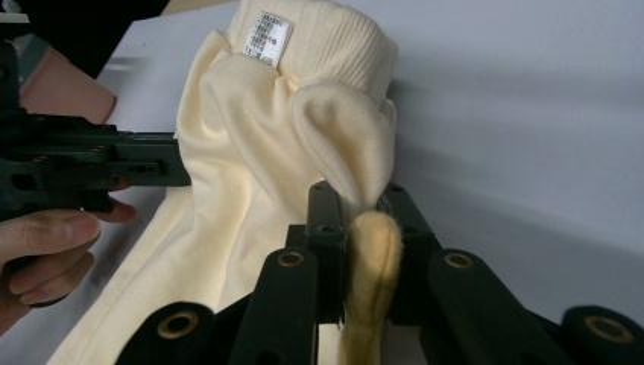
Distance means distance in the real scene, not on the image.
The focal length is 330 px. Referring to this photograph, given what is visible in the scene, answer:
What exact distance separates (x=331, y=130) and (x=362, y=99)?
12 mm

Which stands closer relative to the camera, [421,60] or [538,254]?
[538,254]

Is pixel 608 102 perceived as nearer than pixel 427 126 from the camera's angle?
Yes

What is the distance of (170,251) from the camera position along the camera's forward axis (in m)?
0.162

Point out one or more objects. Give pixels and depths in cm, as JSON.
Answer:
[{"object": "garment", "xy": [260, 152], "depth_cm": 10.7}]

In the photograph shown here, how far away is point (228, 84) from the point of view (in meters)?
0.110

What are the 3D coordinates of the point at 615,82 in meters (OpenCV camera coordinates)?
(0.097, -0.033, 0.108)

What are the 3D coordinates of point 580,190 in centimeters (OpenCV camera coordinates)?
(8.0, 0.3, 10.1)

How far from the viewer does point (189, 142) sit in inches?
5.51

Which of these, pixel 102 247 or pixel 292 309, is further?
pixel 102 247

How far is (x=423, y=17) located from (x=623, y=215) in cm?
12.7

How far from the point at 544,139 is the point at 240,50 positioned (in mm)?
112

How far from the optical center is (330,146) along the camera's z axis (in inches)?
3.73

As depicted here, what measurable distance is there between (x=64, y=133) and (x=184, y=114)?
0.316ft

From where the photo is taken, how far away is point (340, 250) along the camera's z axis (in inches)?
2.93

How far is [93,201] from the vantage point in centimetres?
18.9

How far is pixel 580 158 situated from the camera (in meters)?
0.104

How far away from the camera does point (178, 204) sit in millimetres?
204
